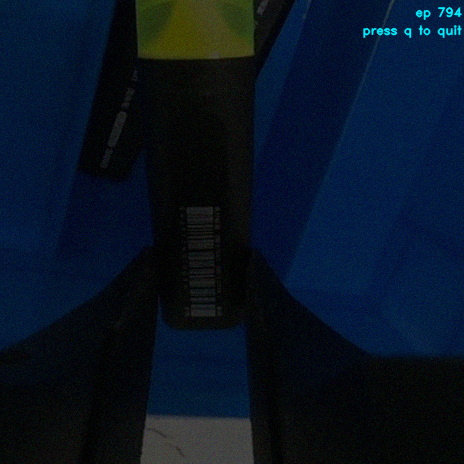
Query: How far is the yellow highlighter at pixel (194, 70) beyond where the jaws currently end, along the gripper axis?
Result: 1.2 cm
